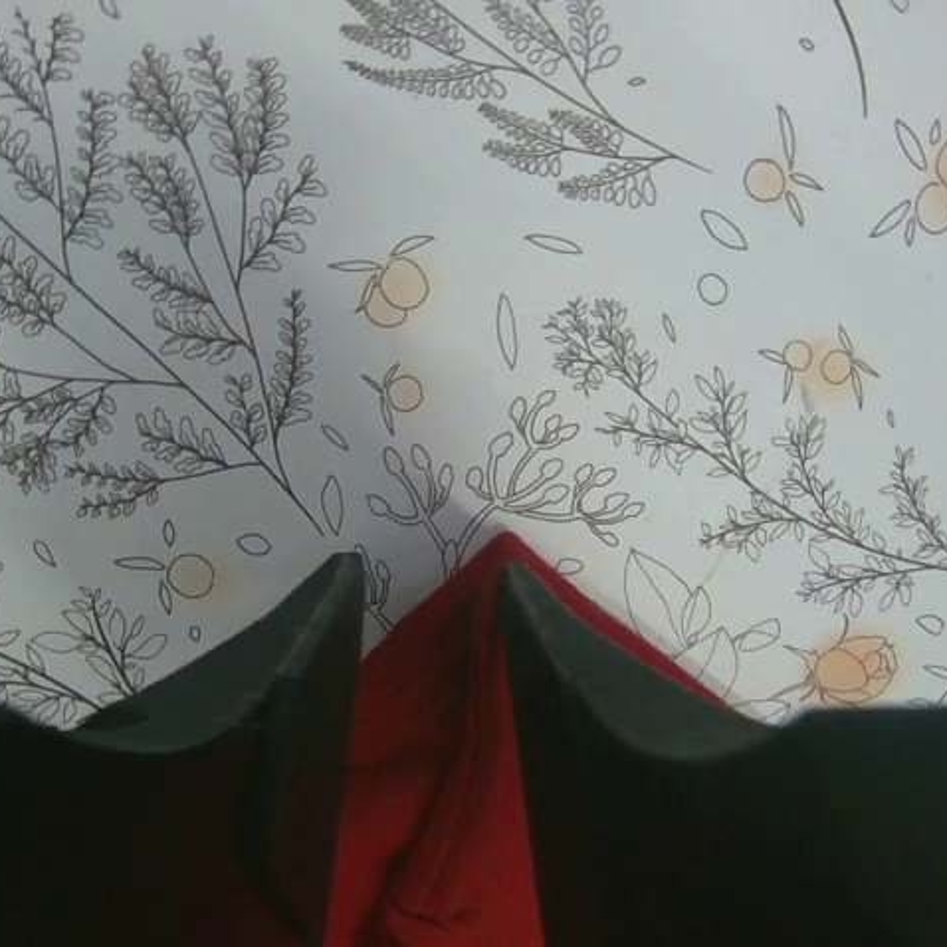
Input: I need to know whether the red cloth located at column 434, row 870 is less than 3 centimeters from the hand's fingertips. Reply YES or NO.
Output: NO
